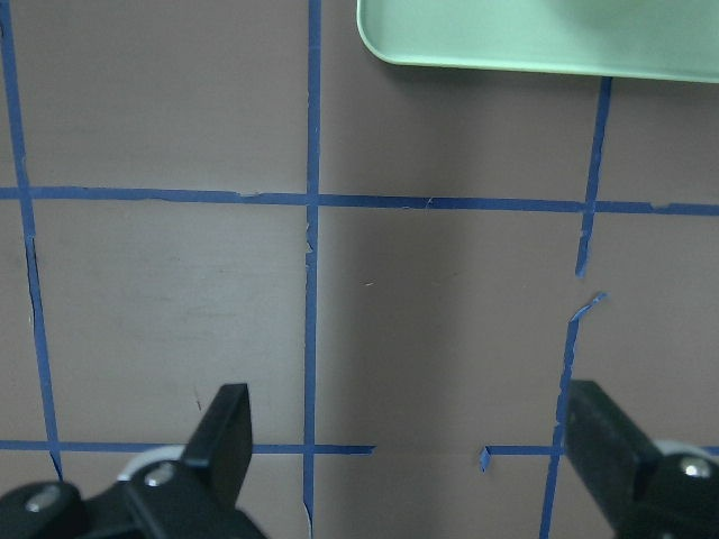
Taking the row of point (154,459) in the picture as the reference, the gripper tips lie above it.
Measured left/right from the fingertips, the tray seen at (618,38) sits 7.2 inches right.
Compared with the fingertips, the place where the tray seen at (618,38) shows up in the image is higher.
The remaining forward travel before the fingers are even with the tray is 12.1 inches.
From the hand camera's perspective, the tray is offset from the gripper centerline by 6.5 inches up.
